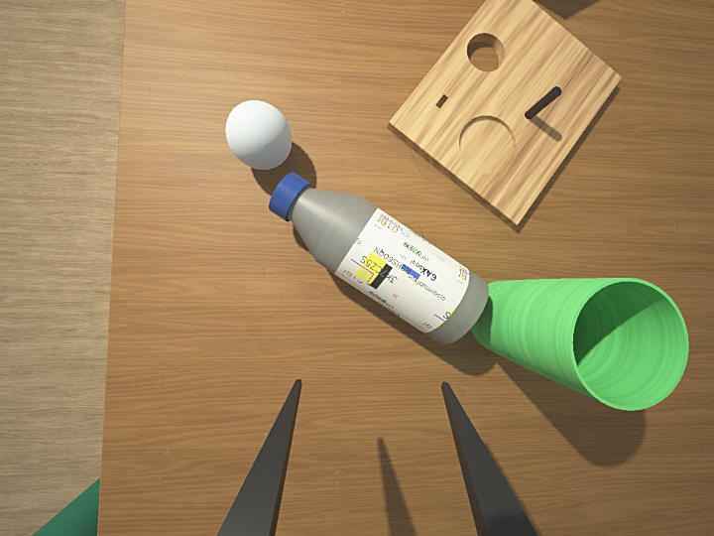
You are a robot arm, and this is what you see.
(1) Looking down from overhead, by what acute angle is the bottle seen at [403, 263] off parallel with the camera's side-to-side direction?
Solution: 33 degrees
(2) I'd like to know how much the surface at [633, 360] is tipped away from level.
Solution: 90 degrees
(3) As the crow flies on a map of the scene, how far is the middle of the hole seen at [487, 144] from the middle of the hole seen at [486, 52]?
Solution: 0.076 meters
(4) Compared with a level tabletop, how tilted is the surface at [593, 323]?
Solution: 89 degrees
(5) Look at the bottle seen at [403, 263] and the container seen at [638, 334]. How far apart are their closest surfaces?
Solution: 0.014 meters
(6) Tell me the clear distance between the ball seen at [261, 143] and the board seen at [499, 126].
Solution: 0.075 meters
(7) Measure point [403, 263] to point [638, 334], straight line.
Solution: 0.131 meters
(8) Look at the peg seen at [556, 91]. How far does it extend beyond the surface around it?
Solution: 0.028 meters
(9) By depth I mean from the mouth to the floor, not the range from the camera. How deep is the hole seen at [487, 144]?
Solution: 0.003 meters
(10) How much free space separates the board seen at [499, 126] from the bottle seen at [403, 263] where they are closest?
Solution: 0.062 meters
